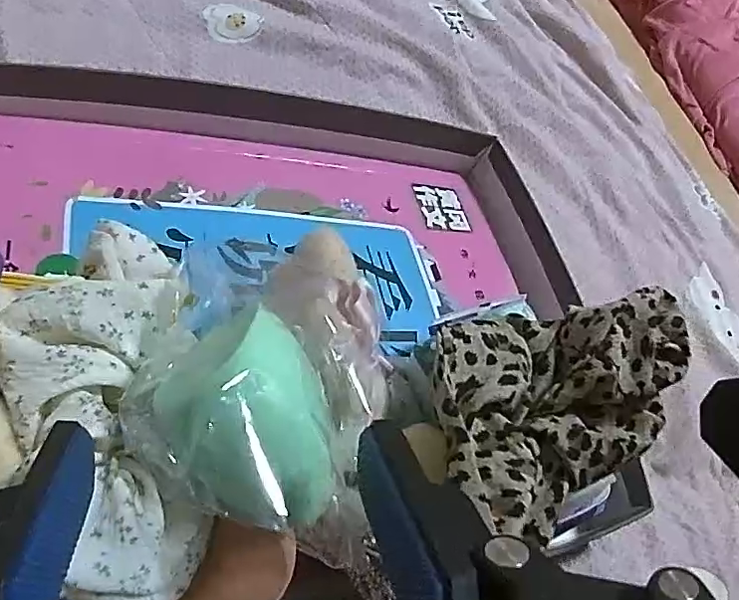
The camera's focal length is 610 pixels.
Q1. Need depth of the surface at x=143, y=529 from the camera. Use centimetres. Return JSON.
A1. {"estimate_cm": 12.7}

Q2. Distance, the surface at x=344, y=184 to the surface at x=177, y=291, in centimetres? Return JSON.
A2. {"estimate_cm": 16.5}

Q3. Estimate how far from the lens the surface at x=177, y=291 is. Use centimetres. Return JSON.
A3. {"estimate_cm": 15.9}

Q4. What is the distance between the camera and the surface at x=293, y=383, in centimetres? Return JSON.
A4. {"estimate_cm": 14.2}

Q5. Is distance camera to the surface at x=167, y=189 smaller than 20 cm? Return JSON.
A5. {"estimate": false}

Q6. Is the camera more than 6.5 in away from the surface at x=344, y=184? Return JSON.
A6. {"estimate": true}

